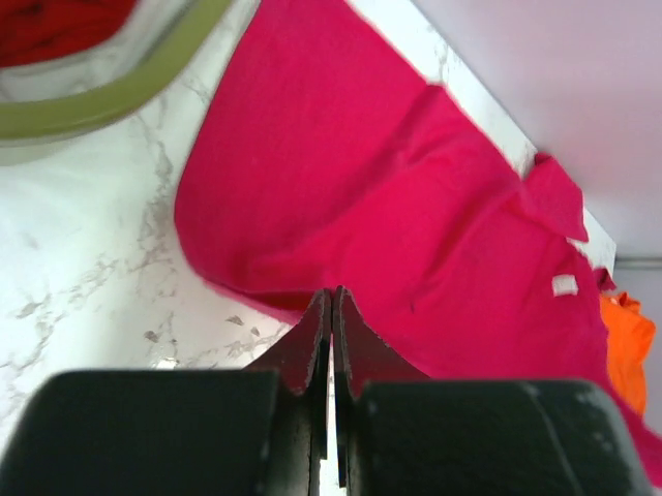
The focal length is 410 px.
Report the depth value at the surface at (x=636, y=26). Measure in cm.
I'd estimate 40.8 cm.
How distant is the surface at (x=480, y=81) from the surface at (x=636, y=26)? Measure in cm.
Somewhere around 17.2 cm.
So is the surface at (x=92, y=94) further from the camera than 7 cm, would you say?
Yep.
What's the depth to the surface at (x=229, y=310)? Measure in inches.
The depth is 12.4 in.
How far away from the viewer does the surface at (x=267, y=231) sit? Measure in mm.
It's 322 mm away.
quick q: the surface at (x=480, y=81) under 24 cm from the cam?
Nope.
